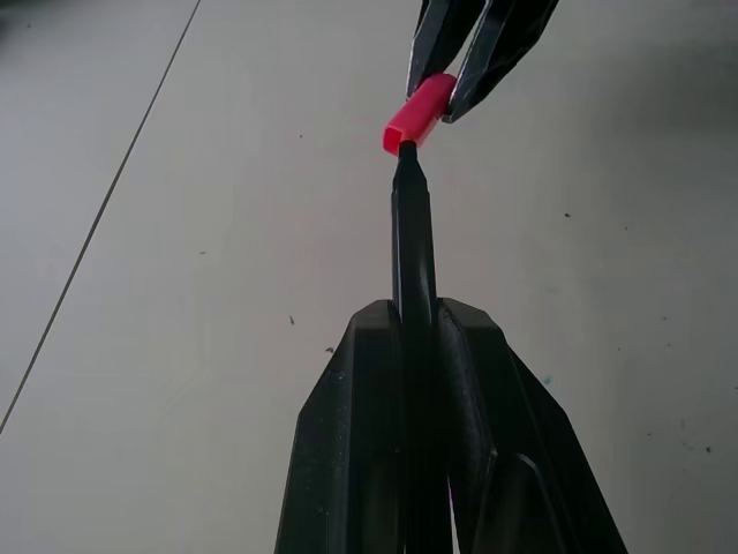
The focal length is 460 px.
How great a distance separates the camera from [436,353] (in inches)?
3.26

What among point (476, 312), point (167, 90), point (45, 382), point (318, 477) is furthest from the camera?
point (167, 90)

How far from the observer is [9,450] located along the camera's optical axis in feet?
0.545

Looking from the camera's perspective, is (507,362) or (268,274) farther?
(268,274)

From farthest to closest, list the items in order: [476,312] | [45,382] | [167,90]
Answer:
[167,90] → [45,382] → [476,312]

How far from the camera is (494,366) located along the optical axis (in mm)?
67

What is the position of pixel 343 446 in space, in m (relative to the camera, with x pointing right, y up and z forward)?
(-0.003, -0.022, 0.060)

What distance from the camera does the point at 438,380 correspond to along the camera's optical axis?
8.0 centimetres

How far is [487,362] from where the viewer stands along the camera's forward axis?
6.8 cm

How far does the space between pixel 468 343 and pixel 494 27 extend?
0.278ft

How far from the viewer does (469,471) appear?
64 mm

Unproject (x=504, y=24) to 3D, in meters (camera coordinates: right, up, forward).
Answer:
(0.033, 0.062, 0.111)

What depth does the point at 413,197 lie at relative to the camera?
101 mm

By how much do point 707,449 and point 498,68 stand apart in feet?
0.447

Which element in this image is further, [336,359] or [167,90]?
[167,90]

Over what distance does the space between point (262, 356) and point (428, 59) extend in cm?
11.9

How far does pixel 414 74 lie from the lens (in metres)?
0.122

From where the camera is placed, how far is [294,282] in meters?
0.192

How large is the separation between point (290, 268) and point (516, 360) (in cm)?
13.7

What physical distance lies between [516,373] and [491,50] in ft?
0.277

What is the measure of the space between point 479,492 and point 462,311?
32 mm

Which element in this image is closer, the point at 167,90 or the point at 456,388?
the point at 456,388

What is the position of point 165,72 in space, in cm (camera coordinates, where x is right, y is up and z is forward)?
(-12.3, 12.5, 27.1)
